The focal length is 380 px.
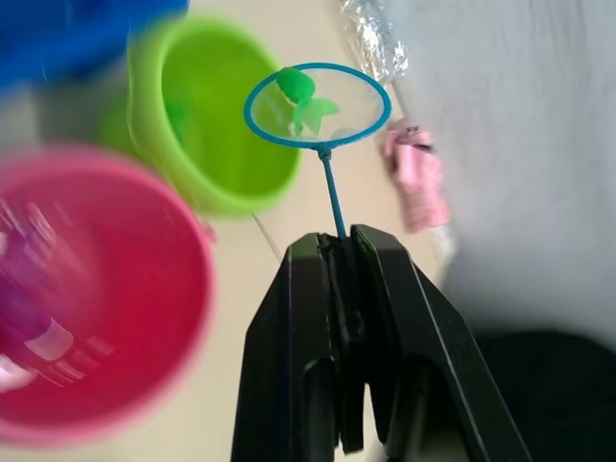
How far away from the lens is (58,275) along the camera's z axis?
7.61 inches

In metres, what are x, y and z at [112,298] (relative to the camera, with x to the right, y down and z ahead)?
(-0.109, 0.040, 0.210)

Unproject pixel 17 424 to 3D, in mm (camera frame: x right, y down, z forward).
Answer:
(-101, 69, 131)

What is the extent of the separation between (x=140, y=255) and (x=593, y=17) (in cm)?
60.5

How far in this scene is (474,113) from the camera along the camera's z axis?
2.034ft

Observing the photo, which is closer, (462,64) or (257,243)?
(257,243)

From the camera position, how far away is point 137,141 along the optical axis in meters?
0.20

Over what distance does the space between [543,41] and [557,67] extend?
0.04m

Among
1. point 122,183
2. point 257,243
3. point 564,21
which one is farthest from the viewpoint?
point 564,21

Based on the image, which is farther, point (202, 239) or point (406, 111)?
point (406, 111)

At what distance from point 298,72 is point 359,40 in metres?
0.41

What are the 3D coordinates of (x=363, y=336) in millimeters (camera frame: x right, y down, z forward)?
(10, 19, 66)

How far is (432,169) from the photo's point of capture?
60.8cm

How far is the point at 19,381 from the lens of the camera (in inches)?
6.38

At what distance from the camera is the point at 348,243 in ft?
0.29

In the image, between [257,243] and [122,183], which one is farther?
[257,243]

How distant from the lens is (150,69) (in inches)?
7.07

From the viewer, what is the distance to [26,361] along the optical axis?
0.570 ft

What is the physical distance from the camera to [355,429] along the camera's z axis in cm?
6.6

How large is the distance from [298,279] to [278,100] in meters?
0.15

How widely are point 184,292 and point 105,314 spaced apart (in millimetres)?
45

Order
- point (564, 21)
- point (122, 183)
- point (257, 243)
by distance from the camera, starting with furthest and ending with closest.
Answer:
point (564, 21), point (257, 243), point (122, 183)

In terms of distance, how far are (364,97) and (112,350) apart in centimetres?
18.7
